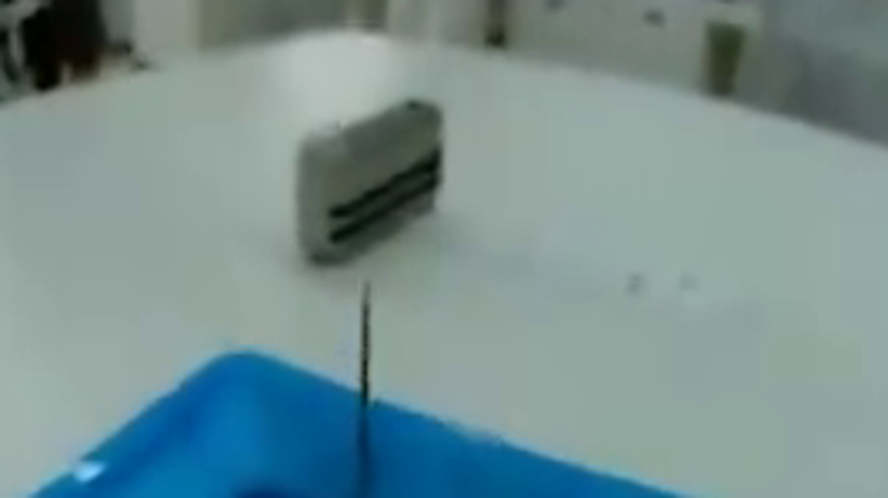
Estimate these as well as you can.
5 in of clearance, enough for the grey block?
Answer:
yep
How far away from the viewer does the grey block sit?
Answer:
15.2 in
